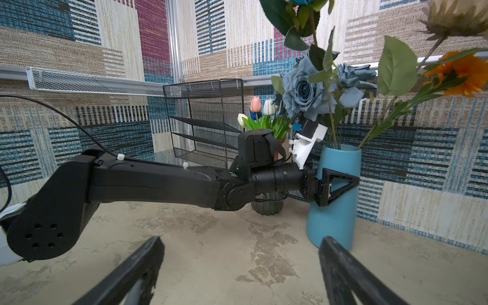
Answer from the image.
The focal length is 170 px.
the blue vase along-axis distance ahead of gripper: 19.3 centimetres
